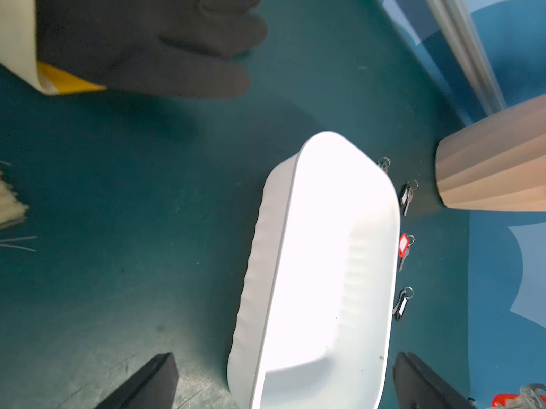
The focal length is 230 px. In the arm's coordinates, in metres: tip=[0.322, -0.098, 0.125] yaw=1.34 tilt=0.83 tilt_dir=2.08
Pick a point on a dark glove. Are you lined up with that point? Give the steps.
Dark glove: at (149, 46)
Spot straight below the gripper: (195, 295)
Gap right in the image: about -0.039 m
Gap up in the image: about 0.154 m
Image right, in the arm's axes = (cos(yaw), sin(yaw)) = (cos(1.34), sin(1.34)) = (0.229, 0.973)
Image up, in the arm's axes = (-sin(yaw), cos(yaw)) = (-0.973, 0.229)
Move = gap right * image right + gap up * image up = -0.039 * (0.229, 0.973) + 0.154 * (-0.973, 0.229) = (-0.159, -0.003) m
Target = tip + move = (0.322, -0.098) + (-0.159, -0.003) = (0.163, -0.101) m
Distance to move = sqrt((-0.159)^2 + (-0.003)^2) = 0.159 m
Lined up (within 0.02 m)? 0.159 >= 0.02, so no
